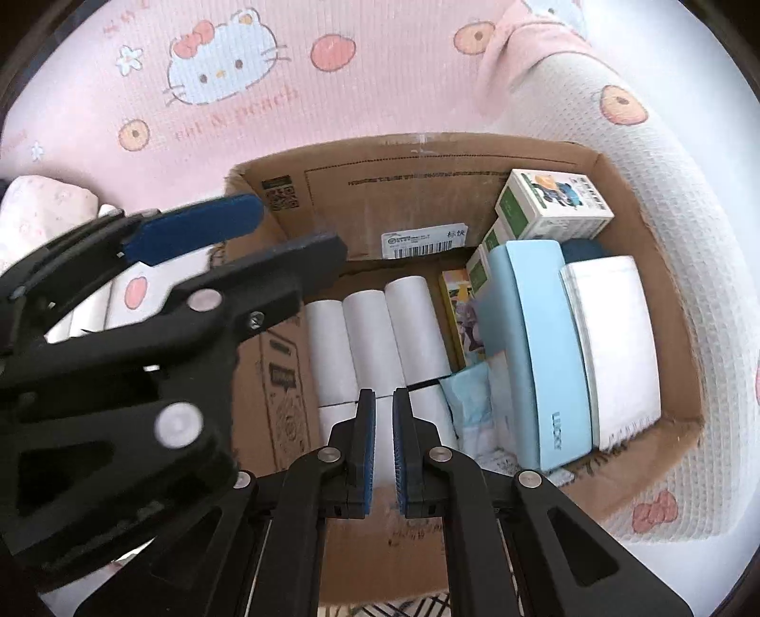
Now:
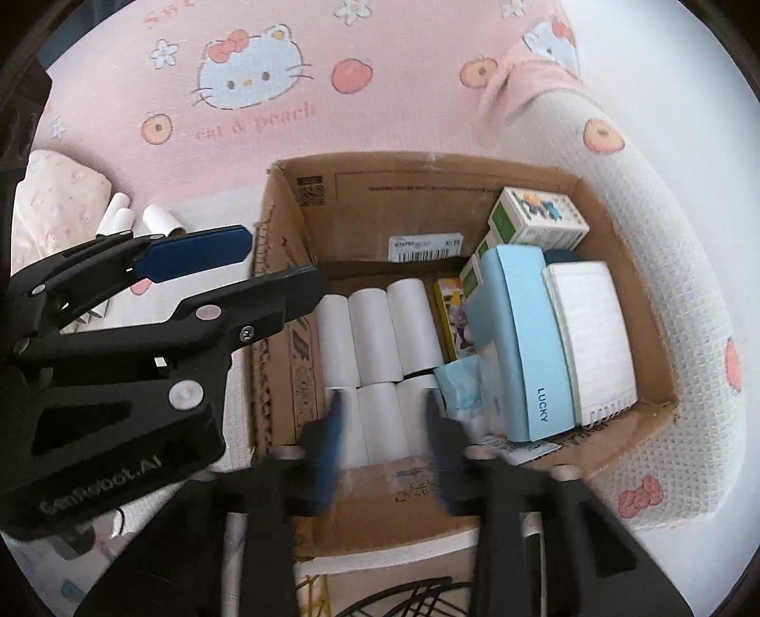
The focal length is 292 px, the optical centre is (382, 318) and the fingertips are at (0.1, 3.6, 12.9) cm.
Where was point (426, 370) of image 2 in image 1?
[431, 380]
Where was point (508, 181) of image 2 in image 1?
[515, 161]
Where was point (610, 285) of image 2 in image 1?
[637, 284]
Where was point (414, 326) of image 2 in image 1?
[417, 330]
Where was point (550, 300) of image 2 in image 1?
[569, 306]
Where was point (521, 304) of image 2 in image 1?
[533, 309]
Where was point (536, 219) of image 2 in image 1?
[551, 207]
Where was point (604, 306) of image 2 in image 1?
[630, 311]
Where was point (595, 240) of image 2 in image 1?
[621, 228]
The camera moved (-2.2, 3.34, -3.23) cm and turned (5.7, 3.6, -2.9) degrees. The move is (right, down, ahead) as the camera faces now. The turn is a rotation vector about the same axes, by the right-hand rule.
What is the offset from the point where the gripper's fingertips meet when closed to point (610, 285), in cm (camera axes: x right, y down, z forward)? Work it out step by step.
Same point in image 1: (637, 284)
Lens distortion: too large to triangulate
Depth ~ 19.4 cm
Right of the camera ~ 19.7 cm
Down from the camera ~ -2.9 cm
Offset = (right, down, depth) - fingertips = (19.7, -2.9, 19.4) - (0.1, 3.6, 12.9) = (19.6, -6.5, 6.5) cm
If I closed now, would that point be between the fingertips? no
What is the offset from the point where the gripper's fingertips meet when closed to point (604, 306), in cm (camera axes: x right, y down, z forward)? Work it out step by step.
Same point in image 1: (630, 311)
Lens distortion: too large to triangulate
Depth ~ 18.9 cm
Right of the camera ~ 18.3 cm
Down from the camera ~ -1.0 cm
Offset = (right, down, depth) - fingertips = (18.3, -1.0, 18.9) - (0.1, 3.6, 12.9) = (18.2, -4.6, 6.0) cm
If I closed now, would that point be between the fingertips? no
